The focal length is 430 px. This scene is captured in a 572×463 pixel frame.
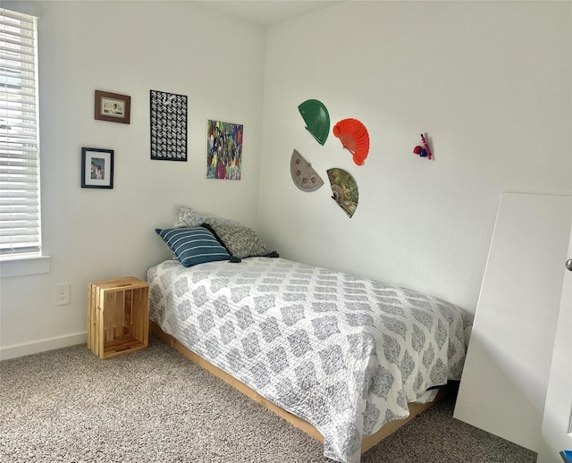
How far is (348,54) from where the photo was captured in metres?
3.03

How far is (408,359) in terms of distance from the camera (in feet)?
6.61

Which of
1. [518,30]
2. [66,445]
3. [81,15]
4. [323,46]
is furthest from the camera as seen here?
[323,46]

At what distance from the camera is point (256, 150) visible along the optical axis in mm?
3711

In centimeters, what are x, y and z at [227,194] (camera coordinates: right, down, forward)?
(-48, -30, 356)

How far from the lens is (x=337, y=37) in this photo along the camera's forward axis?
3086 millimetres

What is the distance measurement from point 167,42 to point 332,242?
1.84m

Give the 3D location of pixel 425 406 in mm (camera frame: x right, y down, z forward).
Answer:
(753, 941, 2334)

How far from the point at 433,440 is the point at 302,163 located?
82.0 inches

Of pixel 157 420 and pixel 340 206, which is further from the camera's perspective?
pixel 340 206

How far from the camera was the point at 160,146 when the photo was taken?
311 cm

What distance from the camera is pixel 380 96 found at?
2838 millimetres

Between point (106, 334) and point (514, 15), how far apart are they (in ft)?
9.99

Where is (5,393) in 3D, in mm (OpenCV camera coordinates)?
(-1441, 834, 2229)

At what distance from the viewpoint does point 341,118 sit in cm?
307

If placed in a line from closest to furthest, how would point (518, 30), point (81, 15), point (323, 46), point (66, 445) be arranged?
point (66, 445) → point (518, 30) → point (81, 15) → point (323, 46)

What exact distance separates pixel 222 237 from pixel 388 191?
125 centimetres

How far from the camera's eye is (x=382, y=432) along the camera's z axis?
2.02 metres

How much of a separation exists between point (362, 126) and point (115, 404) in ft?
7.33

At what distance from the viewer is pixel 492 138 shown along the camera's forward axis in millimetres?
2355

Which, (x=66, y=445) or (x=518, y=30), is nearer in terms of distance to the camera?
(x=66, y=445)

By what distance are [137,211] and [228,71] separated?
132 cm

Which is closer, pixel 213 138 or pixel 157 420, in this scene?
pixel 157 420
